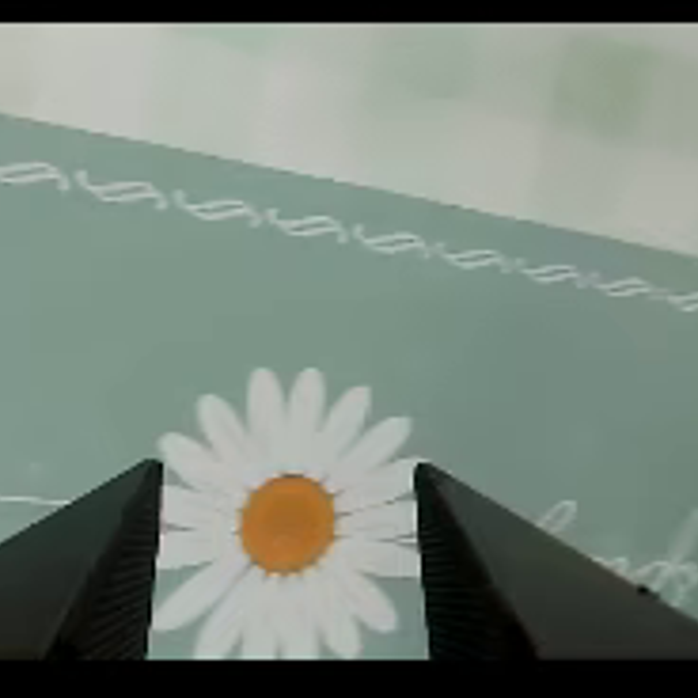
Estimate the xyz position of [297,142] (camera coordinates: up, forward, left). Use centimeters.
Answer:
(7.6, 33.6, 1.9)

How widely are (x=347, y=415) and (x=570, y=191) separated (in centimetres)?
12.7

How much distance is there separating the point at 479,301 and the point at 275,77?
116 mm

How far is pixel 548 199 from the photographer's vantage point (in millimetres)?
367

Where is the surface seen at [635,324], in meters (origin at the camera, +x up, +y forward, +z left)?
(0.010, 0.383, -0.118)

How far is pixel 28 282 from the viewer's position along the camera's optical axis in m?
0.311

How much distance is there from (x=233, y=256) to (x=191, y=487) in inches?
3.38

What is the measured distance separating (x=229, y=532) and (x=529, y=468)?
0.125 m

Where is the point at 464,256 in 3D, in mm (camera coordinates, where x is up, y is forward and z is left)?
(36, 359, -45)

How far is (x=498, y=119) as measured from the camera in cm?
35.8

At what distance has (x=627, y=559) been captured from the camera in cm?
39.0

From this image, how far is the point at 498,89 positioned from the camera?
35.6 cm

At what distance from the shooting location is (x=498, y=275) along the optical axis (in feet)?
1.194

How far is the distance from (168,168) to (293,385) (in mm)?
91

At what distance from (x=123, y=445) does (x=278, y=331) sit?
0.070 m

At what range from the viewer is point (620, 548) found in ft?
1.275

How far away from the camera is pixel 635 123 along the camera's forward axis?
374 millimetres

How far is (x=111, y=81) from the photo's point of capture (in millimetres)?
315
